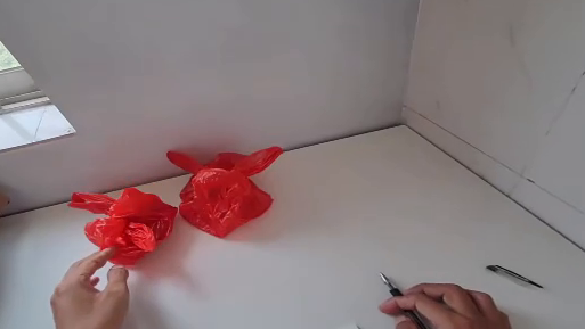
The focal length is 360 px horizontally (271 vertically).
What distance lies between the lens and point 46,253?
558 mm

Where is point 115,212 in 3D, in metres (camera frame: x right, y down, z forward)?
(-0.235, 0.085, 0.451)

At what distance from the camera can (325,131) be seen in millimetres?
634

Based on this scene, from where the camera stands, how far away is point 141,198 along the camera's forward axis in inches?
18.74

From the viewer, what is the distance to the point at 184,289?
44.5 centimetres

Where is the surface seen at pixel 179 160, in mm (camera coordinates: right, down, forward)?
(-176, -8, 536)

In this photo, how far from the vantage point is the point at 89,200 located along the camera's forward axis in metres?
0.50

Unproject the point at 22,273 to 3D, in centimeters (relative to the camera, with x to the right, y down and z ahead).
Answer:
(-41.8, 22.6, 50.7)

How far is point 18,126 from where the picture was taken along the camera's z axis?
1.825 feet

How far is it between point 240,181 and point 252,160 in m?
0.05

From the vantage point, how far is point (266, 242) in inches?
24.28

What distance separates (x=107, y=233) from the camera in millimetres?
415

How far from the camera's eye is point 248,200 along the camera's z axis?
46.1cm
